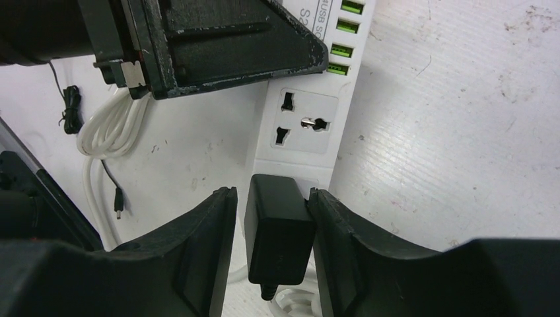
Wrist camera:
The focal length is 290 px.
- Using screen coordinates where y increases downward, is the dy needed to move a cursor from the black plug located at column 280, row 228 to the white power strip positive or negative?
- Negative.
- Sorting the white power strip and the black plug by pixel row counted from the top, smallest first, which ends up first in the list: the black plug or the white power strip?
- The white power strip.
